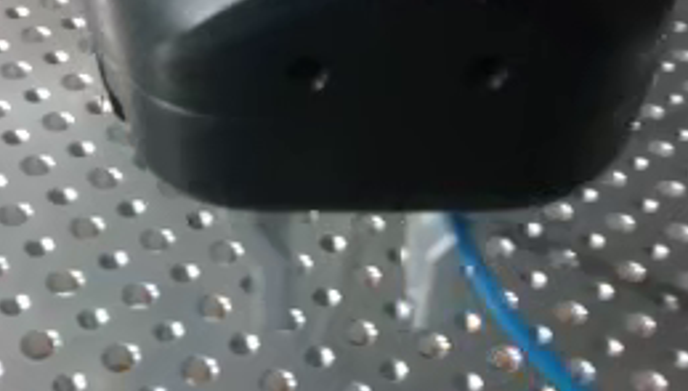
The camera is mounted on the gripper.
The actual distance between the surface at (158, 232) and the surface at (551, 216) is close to 5 in.
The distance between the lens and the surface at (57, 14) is 11 in.
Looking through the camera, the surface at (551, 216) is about 10 in away.
